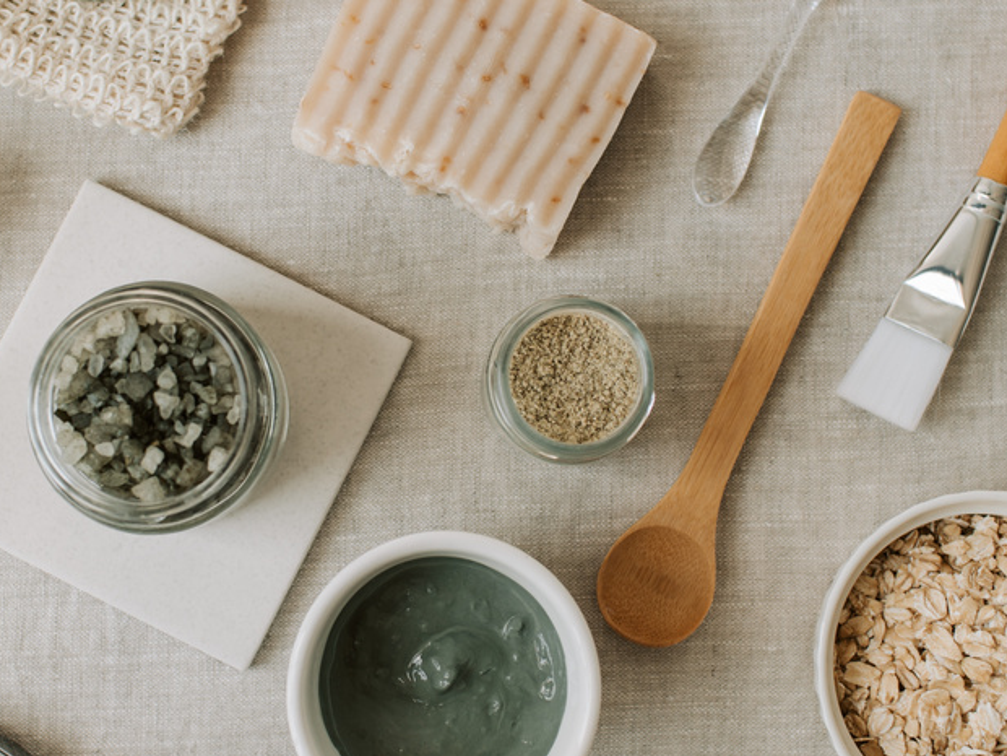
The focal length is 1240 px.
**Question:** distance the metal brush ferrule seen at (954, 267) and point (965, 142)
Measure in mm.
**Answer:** About 36 millimetres

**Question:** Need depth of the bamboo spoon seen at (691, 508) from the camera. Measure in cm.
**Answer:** About 31.5 centimetres

